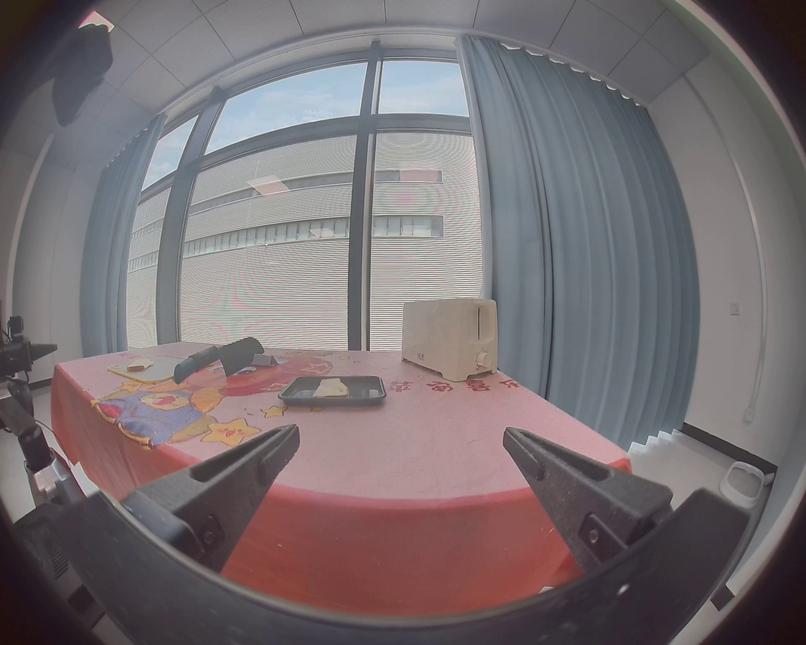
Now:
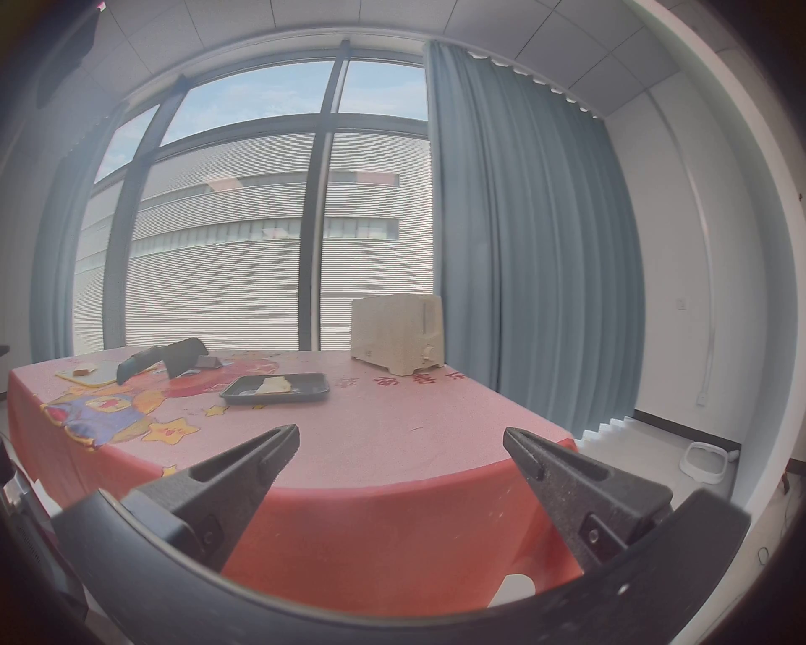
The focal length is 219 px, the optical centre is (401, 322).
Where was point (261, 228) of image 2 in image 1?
[308, 228]
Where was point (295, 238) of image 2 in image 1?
[342, 237]
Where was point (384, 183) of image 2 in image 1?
[429, 180]
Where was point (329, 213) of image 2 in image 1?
[376, 212]
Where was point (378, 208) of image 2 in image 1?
[424, 206]
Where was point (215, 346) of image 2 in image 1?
[268, 344]
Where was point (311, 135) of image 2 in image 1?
[353, 137]
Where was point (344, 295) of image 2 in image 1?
[394, 294]
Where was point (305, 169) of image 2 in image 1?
[349, 170]
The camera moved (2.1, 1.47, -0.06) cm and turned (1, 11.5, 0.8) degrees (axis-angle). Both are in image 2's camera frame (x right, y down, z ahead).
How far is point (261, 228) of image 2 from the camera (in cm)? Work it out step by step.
In image 1: (308, 228)
Lens distortion: too large to triangulate
Depth by eye ≈ 94.2 cm
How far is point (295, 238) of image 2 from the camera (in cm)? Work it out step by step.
In image 1: (342, 237)
Lens distortion: too large to triangulate
Depth by eye ≈ 97.3 cm
